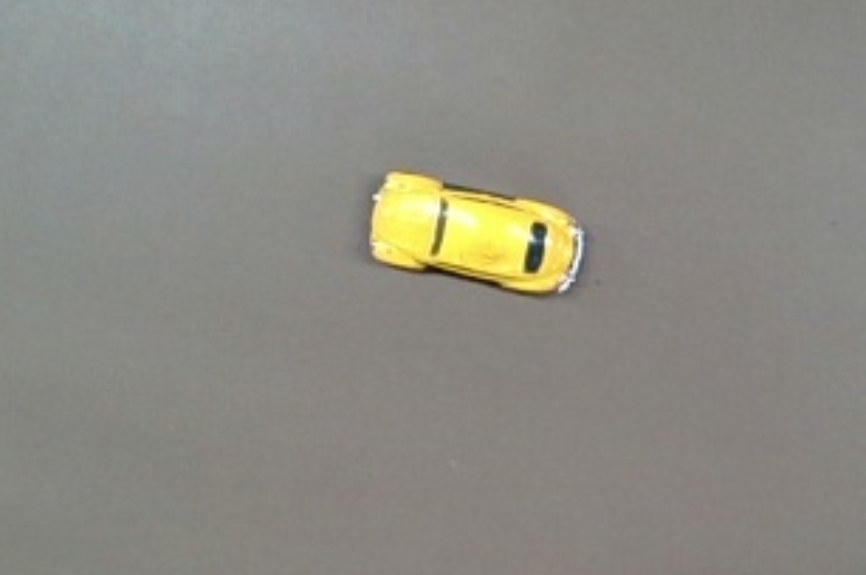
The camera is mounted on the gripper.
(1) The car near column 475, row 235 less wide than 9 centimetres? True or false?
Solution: true
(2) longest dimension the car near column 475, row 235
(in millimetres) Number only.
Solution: 111
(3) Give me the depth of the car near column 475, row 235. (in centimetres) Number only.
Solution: 54.7
